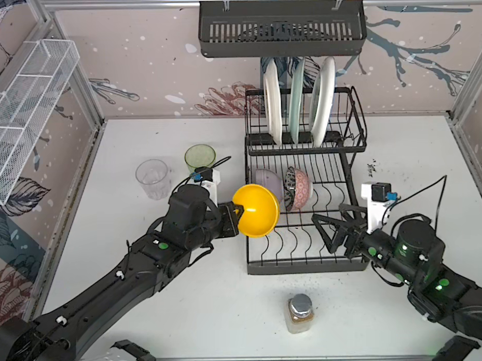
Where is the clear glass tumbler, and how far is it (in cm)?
(153, 174), 104.9 cm
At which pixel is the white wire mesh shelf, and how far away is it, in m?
(31, 88), 0.869 m
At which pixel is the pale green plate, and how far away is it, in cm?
(297, 90), 77.7 cm
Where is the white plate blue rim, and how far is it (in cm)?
(322, 105), 77.4 cm
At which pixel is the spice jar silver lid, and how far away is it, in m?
(300, 316), 0.734 m
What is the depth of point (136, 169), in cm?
99.6
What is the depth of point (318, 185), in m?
1.040
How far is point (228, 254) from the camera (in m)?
0.939
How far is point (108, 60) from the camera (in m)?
1.115
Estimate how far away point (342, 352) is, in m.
0.799
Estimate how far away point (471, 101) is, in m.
1.201
